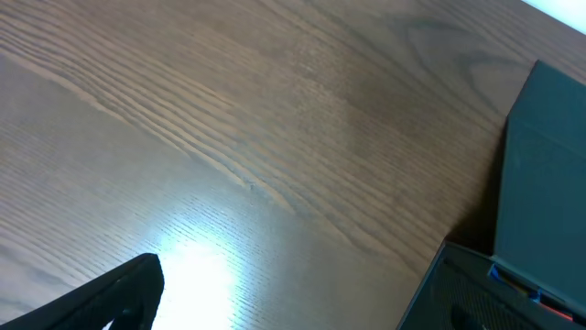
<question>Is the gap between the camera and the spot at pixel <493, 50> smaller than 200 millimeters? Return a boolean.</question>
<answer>false</answer>
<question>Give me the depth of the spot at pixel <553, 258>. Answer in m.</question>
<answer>The estimated depth of the spot at pixel <553, 258> from the camera is 0.280 meters.</answer>
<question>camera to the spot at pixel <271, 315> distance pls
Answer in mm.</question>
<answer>The camera is separated from the spot at pixel <271, 315> by 338 millimeters.</answer>
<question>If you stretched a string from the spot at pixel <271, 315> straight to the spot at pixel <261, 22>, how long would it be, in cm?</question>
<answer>The spot at pixel <261, 22> lies at a distance from the spot at pixel <271, 315> of about 34.0 centimeters.</answer>
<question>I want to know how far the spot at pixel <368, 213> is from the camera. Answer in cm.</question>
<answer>In this image, the depth of the spot at pixel <368, 213> is roughly 34.3 centimeters.</answer>
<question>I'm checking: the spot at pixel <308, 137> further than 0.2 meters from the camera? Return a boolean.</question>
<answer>true</answer>
